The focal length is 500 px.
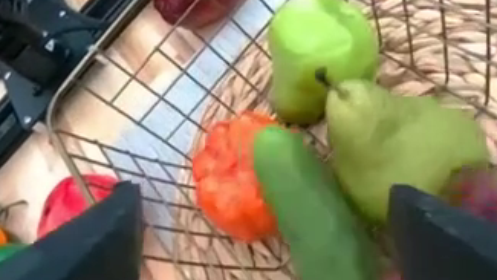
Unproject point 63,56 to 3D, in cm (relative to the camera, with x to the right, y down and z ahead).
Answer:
(-20.9, -9.5, 54.3)

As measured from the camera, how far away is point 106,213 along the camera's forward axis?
0.087 metres

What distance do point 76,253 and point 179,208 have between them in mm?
327

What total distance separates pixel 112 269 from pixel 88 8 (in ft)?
1.830

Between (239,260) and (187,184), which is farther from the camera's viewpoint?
(187,184)

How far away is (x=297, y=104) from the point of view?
0.335m

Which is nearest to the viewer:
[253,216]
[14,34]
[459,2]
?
[253,216]

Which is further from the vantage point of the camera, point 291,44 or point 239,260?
point 239,260

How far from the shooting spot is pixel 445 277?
8.7 centimetres

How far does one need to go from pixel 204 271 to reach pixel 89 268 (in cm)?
29.3

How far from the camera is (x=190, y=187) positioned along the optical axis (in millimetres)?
394

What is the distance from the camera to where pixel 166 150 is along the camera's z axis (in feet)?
1.449

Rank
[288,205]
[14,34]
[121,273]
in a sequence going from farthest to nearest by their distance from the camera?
[14,34], [288,205], [121,273]

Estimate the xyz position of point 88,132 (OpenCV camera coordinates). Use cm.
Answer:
(-16.9, -0.8, 51.2)

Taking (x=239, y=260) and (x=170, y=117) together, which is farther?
(x=170, y=117)

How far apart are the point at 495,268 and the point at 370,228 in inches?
8.09

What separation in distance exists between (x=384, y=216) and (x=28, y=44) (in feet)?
1.379

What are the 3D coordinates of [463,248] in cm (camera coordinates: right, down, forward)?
(3.4, 1.7, 8.1)

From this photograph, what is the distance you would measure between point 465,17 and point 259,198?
0.187m

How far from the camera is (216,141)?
1.048ft

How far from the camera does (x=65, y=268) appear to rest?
0.067 m

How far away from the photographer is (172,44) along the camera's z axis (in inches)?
19.70

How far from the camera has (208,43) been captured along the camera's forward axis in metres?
0.460
